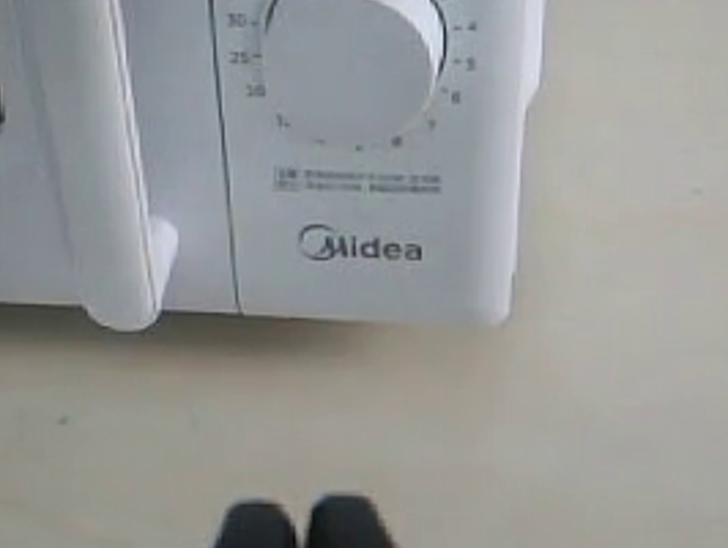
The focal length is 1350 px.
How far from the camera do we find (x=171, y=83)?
35.6cm

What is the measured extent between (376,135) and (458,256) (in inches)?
2.03

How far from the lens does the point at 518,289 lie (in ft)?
1.461

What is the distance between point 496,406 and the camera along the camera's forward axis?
39.9cm

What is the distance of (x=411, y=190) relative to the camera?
0.371 metres

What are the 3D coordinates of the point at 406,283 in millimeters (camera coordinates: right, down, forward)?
(12, 3, 392)

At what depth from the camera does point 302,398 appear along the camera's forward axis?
0.404m

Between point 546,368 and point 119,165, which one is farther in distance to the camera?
point 546,368

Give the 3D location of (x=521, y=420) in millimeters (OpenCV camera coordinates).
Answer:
(45, 42, 394)

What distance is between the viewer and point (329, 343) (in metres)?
0.423

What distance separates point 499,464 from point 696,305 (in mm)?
98

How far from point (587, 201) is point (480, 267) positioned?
0.113m

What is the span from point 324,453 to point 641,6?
31.9 centimetres

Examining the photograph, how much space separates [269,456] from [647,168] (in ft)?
0.657

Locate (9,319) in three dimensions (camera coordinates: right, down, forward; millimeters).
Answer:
(-116, 15, 436)

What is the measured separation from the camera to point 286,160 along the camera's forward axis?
0.369m

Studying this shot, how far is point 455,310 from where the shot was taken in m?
0.397

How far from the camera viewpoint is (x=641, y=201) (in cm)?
48.5

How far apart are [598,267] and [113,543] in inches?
7.42
